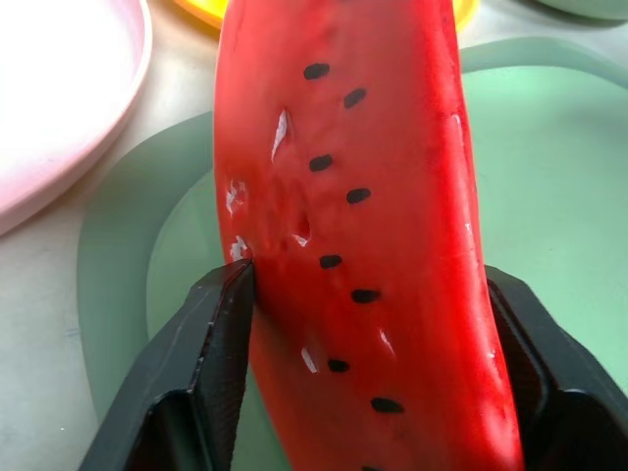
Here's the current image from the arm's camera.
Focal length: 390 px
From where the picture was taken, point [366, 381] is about 7 centimetres away.
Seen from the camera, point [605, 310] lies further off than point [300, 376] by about 6 centimetres.
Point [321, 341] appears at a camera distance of 8 centimetres.
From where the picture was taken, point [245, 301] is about 9 centimetres away.
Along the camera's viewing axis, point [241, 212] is 10 centimetres out.
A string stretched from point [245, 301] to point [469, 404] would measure 5 centimetres.
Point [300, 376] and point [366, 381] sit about 2 centimetres from each other.
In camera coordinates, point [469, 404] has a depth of 6 centimetres.
